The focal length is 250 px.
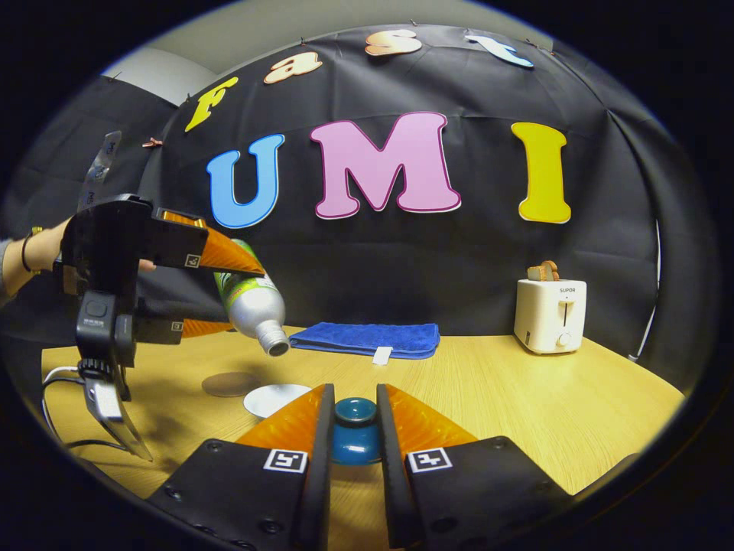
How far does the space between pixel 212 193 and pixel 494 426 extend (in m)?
0.99

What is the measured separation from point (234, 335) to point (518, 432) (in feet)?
2.35

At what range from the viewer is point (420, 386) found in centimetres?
33.4

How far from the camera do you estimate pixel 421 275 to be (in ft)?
1.91

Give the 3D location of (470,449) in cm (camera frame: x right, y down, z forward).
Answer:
(3.7, 6.7, 5.8)

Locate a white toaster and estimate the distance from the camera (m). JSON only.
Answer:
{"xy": [551, 314], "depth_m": 0.362}

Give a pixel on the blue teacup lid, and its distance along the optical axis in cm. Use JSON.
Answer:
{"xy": [354, 433], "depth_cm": 9.6}

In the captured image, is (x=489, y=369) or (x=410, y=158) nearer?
(x=489, y=369)

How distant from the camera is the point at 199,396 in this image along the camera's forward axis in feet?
0.82

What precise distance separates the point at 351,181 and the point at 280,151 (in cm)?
25.5

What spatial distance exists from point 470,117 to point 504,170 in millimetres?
173

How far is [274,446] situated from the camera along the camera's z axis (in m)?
0.07

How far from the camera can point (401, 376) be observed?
38.2 centimetres

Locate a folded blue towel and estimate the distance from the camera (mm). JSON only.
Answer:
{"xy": [367, 337], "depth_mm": 557}

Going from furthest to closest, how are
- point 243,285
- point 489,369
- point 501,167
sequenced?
point 501,167 > point 489,369 > point 243,285

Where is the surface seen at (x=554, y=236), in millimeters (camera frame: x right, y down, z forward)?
(452, -110, 453)

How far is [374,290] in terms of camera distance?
62.5 cm

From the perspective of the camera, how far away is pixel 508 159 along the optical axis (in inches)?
17.32

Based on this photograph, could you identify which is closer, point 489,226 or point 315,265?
point 489,226

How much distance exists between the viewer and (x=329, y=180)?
1.913ft
